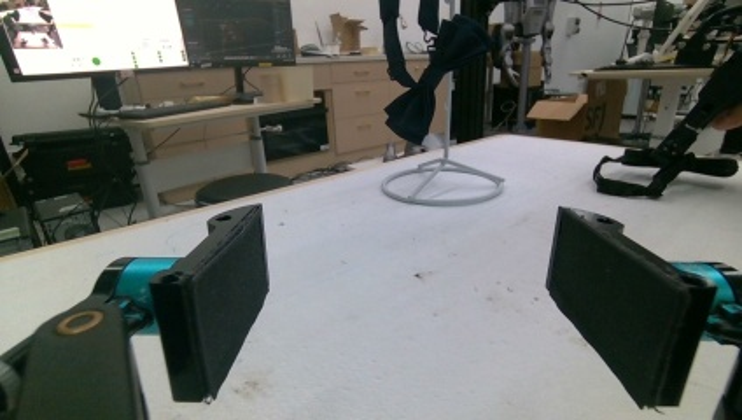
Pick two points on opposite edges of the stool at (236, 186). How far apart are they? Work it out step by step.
Real span ≈ 29.4 cm
Opposite edges: (194, 196), (281, 176)
Apparent span = √((281 - 194)² + (196 - 176)²) = 89 px
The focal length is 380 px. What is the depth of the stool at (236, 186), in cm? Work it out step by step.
Depth = focal length × real span / apparent span = 380 × 29.4 / 89 = 125.5 cm
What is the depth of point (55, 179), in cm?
217.7
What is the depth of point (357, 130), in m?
3.12
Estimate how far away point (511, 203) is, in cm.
37.1
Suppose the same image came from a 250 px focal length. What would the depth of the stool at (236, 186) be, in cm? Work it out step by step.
Depth = focal length × real span / apparent span = 250 × 29.4 / 89 = 82.6 cm
